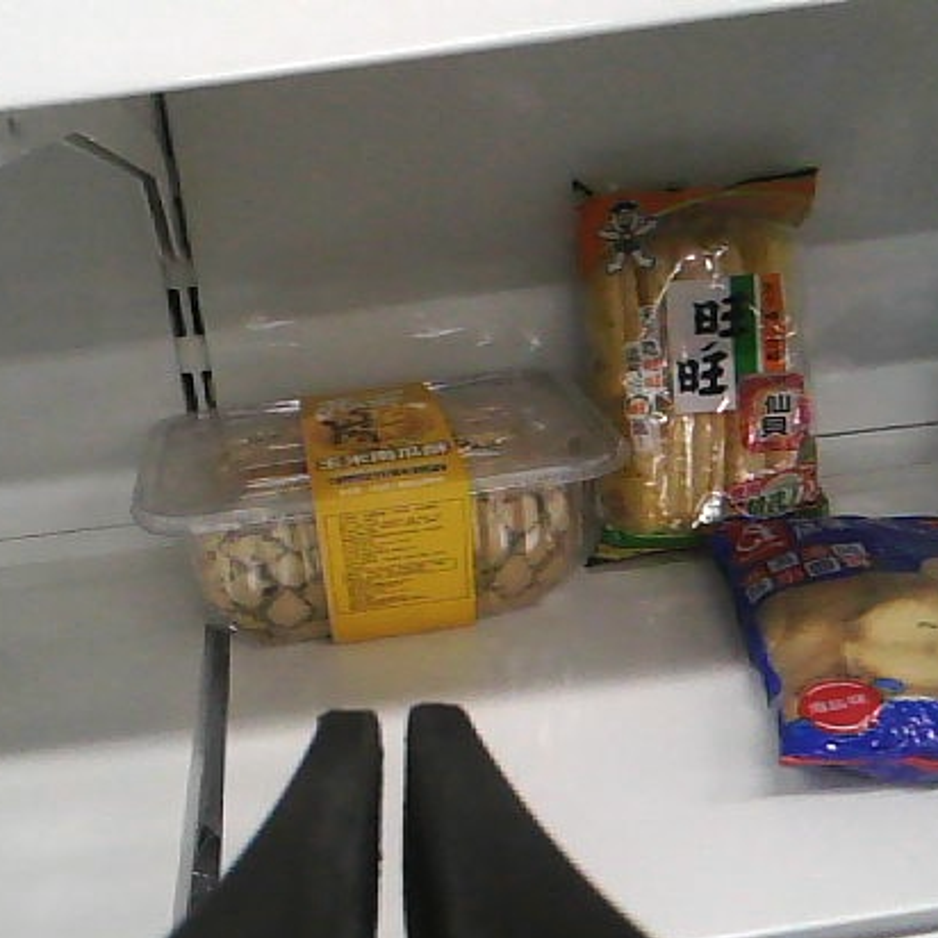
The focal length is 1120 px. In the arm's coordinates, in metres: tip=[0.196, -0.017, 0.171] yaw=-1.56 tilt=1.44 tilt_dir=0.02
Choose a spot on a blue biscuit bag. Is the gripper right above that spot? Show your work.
Blue biscuit bag: pixel (900, 649)
Going straight down, the gripper lands: below the image
Offset right in the image ~ 0.189 m
Offset up in the image ~ 0.272 m
Image right, in the arm's axes = (cos(yaw), sin(yaw)) = (cos(-1.56), sin(-1.56)) = (0.011, -1.000)
Image up, in the arm's axes = (-sin(yaw), cos(yaw)) = (1.000, 0.011)
Move = offset right * image right + offset up * image up = 0.189 * (0.011, -1.000) + 0.272 * (1.000, 0.011) = (0.274, -0.186) m
Goal = tip + move = (0.196, -0.017) + (0.274, -0.186) = (0.470, -0.203) m
Length of the move = sqrt(0.274**2 + (-0.186)**2) = 0.331 m
Lined up (within 0.02 m)? 0.331 >= 0.02, so no
